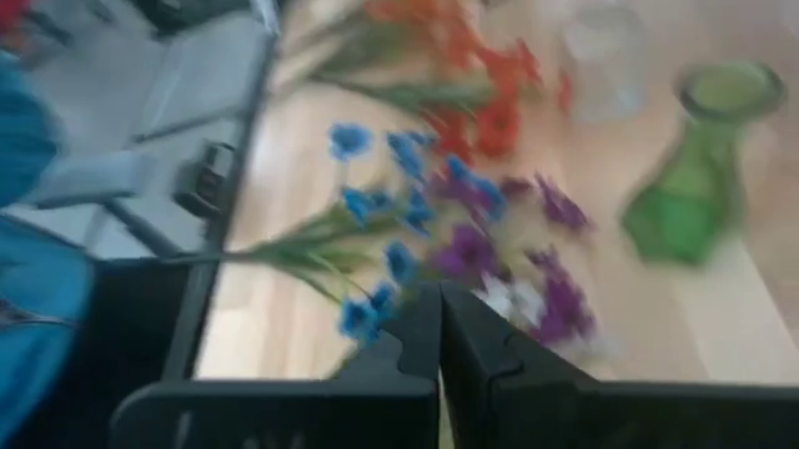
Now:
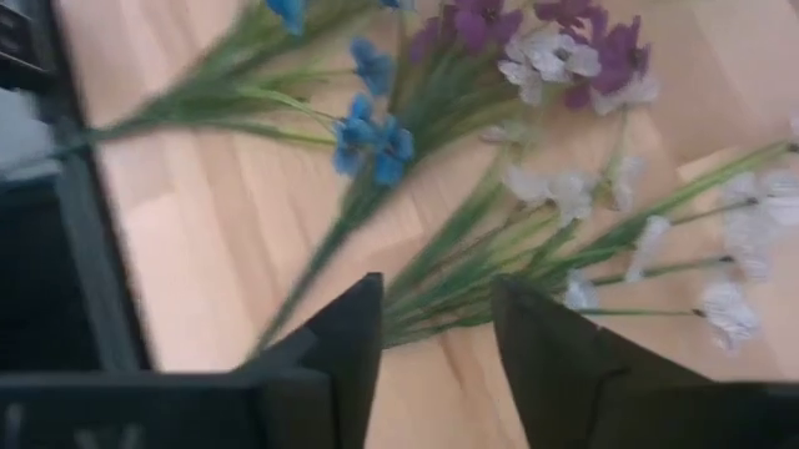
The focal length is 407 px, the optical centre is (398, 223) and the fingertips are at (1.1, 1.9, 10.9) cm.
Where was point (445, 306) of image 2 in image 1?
out of view
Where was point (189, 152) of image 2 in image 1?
[268, 284]
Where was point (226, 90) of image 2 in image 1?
[304, 251]
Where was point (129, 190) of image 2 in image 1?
[225, 297]
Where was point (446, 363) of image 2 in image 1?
out of view
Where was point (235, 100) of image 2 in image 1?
[307, 258]
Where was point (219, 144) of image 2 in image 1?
[286, 286]
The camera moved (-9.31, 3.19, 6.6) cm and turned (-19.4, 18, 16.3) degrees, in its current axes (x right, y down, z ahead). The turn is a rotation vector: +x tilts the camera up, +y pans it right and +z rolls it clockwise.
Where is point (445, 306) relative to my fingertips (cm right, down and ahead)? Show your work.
In image 1: out of view, so can't triangulate
Estimated depth ≈ 23.1 cm
Right of the camera = (x - centre x) * depth / focal length = (445 - 398) * 23.1 / 407 = 2.7 cm
Down from the camera = (y - centre y) * depth / focal length = (306 - 223) * 23.1 / 407 = 4.7 cm
From the fingertips = (right, down, depth) - fingertips = (2.7, 4.7, 23.1) - (1.1, 1.9, 10.9) = (1.6, 2.8, 12.2) cm
Would the fingertips close on that exact spot? no
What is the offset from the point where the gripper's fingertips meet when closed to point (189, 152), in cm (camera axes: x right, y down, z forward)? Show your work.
In image 1: (268, 284)
Lens distortion: small
Without the rotation = (268, 284) rotated by (19.4, -18, -16.3) degrees = (115, 204)
Disparity in x = 115 - 189 = -74 px
Pixels from centre = 115 - 398 = -283 px
Depth = (focal length * move right - pixels from centre * move ahead) / disparity = (407 * (-9.31) - (-283) * 6.6) / (-74) = (-3789.17 - (-1867.8)) / (-74) = -1921.37 / (-74) = 26.0 cm
Right of the camera ≈ -13.6 cm
Down from the camera ≈ -4.6 cm
From the fingertips = (right, down, depth) - fingertips = (-13.6, -4.6, 26.0) - (1.1, 1.9, 10.9) = (-14.7, -6.5, 15.1) cm
Would the fingertips close on that exact spot? no
